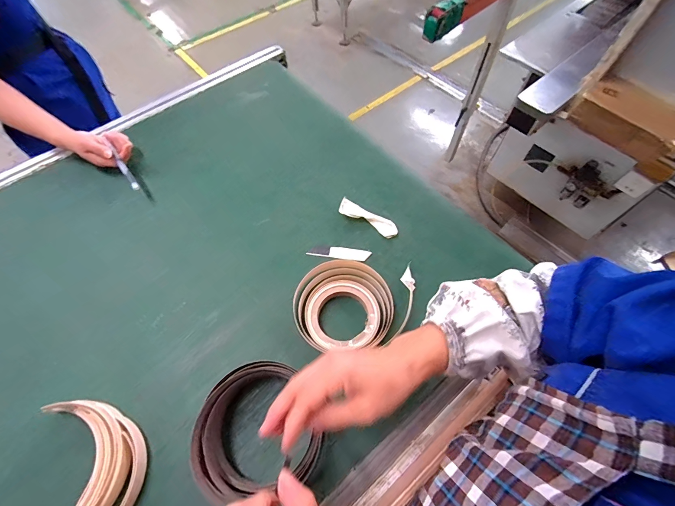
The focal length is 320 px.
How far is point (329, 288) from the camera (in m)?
0.472
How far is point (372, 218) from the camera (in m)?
0.563
